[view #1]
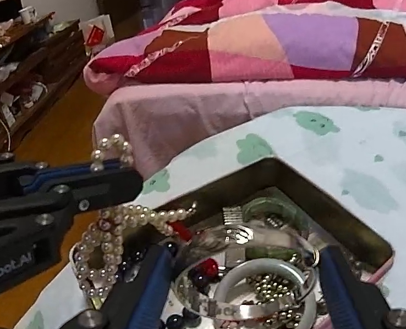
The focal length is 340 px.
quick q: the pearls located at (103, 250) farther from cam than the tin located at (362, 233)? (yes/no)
No.
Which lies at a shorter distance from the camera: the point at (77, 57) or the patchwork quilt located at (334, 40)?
The patchwork quilt located at (334, 40) is closer to the camera.
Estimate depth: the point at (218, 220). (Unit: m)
About 0.300 m.
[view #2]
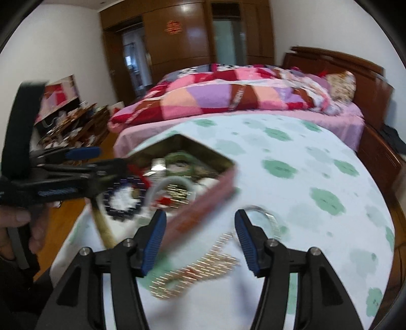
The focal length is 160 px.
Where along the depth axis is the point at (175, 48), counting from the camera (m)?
2.301 m from the camera.
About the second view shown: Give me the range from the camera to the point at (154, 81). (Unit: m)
2.773 m or so.
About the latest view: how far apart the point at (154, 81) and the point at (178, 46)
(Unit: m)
Around 0.909 m, point to point.
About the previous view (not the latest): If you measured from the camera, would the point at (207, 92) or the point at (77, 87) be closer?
The point at (207, 92), by the look of it.
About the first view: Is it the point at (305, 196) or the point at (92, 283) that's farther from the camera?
The point at (305, 196), I'd say.
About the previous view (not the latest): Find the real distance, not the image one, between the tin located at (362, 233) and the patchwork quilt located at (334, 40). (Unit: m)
Around 0.704 m, point to point.
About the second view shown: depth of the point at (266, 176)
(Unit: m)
Its depth is about 0.242 m.
